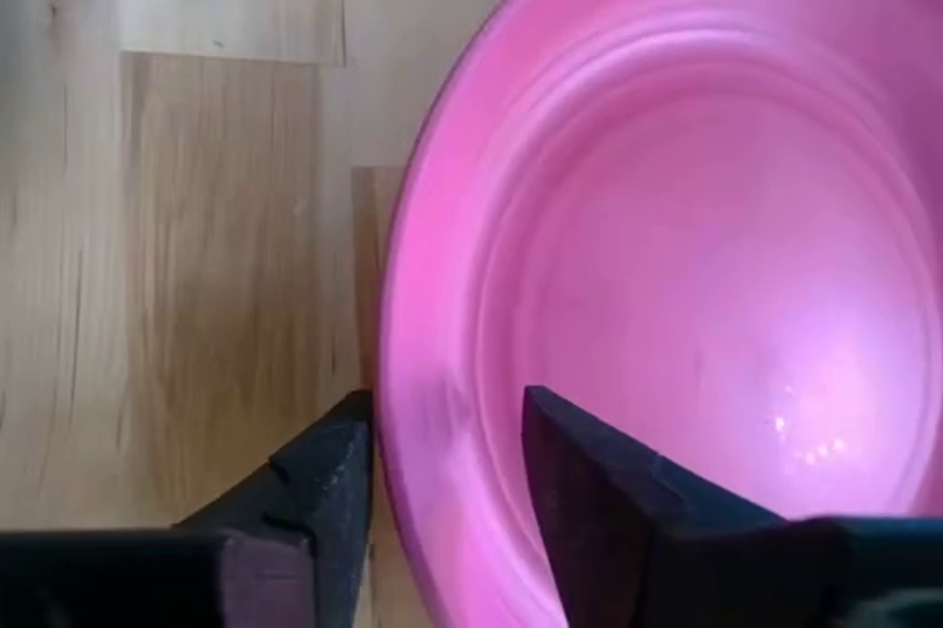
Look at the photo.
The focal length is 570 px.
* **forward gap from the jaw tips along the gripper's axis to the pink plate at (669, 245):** 3.1 cm
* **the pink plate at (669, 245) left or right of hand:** right
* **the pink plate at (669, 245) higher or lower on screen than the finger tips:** higher
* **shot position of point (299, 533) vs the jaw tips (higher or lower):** lower
